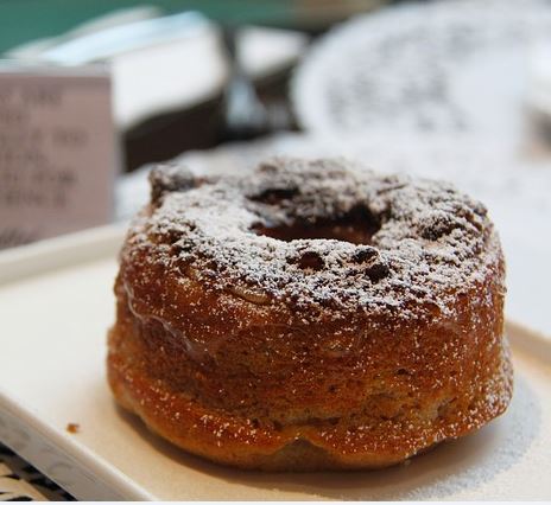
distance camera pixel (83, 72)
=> Roughly 50.4 cm from the viewpoint.
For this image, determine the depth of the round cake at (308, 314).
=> Its depth is about 34.6 cm.
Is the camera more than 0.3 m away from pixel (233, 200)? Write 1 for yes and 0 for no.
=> 1
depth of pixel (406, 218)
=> It's about 37.9 cm away.
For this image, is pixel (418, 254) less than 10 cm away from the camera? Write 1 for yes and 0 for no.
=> 0
